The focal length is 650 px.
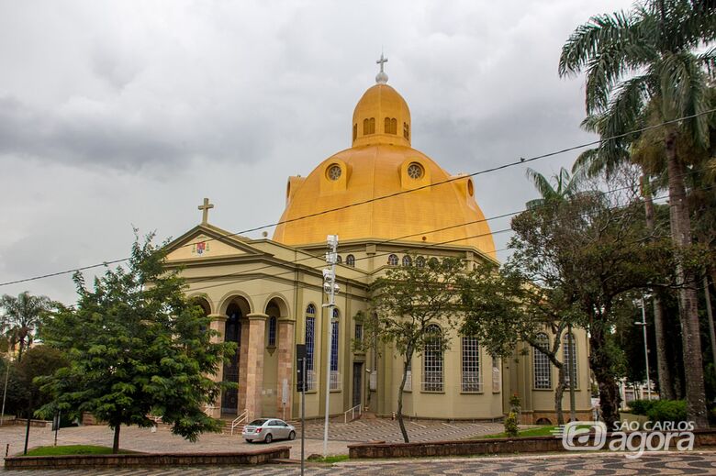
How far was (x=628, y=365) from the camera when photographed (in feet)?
142

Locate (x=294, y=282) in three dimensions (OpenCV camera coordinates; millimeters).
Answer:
(-3214, 2266, 32594)

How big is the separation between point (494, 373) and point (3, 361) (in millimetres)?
38355

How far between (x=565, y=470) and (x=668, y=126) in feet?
40.0

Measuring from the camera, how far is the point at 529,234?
22328 millimetres

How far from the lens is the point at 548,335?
37.4 meters

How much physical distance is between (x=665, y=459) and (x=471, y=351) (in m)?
19.7

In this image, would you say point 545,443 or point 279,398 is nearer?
point 545,443

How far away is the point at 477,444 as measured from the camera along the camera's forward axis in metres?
18.1

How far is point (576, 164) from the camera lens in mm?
32625

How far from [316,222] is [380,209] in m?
4.16

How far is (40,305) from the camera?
5175 cm

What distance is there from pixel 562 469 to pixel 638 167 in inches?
552

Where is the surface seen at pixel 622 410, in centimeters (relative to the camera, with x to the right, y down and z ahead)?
(1279, 833, 3123)

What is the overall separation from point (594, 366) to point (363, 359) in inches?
740

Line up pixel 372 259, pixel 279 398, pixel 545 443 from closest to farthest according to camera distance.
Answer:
pixel 545 443 < pixel 279 398 < pixel 372 259

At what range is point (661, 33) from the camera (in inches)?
826

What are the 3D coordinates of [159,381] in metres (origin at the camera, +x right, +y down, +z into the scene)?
(-5.88, 4.24, 19.14)

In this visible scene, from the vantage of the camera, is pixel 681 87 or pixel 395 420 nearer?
pixel 681 87

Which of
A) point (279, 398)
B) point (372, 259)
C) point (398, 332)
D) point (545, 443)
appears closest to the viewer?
point (545, 443)

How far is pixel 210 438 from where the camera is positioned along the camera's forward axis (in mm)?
27375

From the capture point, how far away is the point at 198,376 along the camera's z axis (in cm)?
2058

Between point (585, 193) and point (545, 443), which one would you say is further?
point (585, 193)
